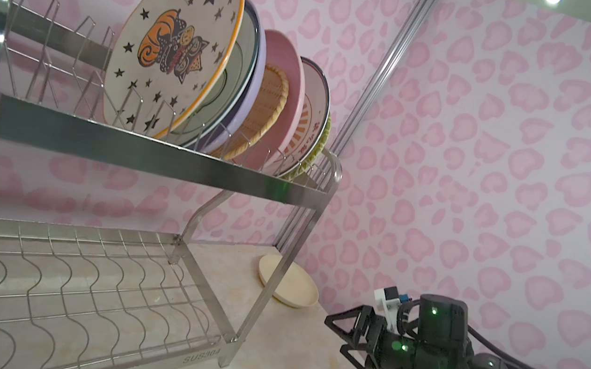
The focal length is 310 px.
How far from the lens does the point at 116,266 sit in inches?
25.01

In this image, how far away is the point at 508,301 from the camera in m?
0.68

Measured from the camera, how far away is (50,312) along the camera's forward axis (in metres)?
0.49

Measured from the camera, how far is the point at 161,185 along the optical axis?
2.445ft

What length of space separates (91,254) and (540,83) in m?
1.04

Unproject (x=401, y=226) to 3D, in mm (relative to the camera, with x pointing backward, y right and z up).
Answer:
(-879, 307, -115)

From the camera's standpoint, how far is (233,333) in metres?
0.56

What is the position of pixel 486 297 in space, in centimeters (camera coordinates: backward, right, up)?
(-71.2, 46.8, -25.9)

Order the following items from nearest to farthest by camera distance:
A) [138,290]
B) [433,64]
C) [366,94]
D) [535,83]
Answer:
[138,290] → [535,83] → [433,64] → [366,94]

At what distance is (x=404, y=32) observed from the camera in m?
0.94

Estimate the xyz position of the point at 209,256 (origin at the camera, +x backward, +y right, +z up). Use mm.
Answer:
(-829, -222, -178)

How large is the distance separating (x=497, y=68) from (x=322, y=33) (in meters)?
0.46

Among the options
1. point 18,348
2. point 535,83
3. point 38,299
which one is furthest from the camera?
point 535,83

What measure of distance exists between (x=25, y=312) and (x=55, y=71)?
1.132 ft

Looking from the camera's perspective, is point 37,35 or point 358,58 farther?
point 358,58

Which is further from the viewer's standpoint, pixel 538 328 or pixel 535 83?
pixel 535 83

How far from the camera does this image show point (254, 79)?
0.34m

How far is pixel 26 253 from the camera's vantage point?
1.811 feet

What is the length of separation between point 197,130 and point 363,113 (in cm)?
74.5

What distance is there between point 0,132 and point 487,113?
2.959 ft

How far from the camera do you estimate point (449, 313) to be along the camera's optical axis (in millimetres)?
436

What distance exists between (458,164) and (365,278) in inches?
15.75

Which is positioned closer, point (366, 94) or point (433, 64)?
point (433, 64)
